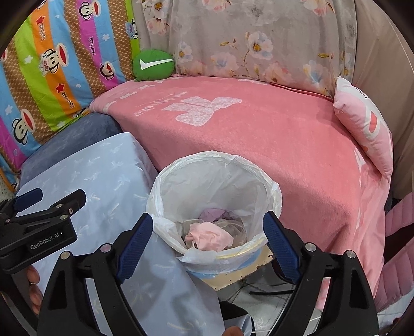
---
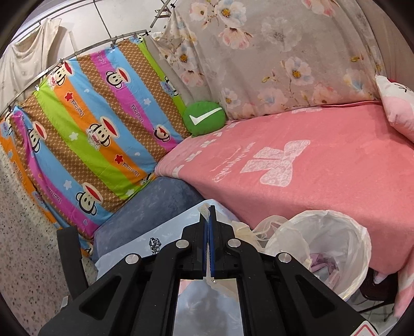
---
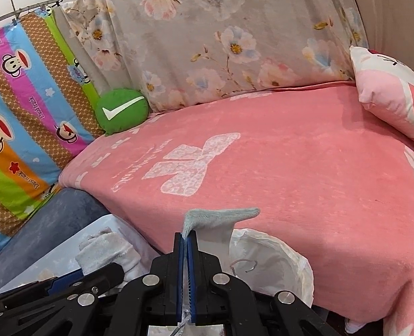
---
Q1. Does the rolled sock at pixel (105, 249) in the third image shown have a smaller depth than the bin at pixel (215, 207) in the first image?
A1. yes

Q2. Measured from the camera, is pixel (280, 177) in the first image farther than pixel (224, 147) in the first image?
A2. no

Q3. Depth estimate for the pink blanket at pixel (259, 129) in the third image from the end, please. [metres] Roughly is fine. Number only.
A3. 0.42

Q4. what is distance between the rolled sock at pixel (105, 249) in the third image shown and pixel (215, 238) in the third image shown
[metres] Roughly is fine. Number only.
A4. 0.09

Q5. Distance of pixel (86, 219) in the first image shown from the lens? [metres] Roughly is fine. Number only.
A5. 0.27

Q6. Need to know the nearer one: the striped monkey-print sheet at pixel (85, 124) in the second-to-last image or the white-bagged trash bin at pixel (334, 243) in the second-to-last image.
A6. white-bagged trash bin

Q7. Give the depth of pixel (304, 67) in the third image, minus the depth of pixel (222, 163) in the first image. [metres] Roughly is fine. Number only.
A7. 0.29

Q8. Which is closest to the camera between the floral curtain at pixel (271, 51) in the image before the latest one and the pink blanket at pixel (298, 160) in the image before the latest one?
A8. pink blanket

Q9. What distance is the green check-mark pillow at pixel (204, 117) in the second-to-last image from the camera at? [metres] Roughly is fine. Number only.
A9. 1.25

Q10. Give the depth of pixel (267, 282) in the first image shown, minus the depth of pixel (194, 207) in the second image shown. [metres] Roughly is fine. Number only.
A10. 0.10

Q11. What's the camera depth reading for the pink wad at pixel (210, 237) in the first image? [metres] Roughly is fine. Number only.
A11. 0.38

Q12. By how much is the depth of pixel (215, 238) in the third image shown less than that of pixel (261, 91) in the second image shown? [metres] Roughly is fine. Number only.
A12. 0.76

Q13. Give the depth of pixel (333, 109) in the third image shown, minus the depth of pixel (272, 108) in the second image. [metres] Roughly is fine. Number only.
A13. -0.43

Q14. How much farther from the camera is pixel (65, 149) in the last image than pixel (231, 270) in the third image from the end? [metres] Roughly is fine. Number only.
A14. 0.77

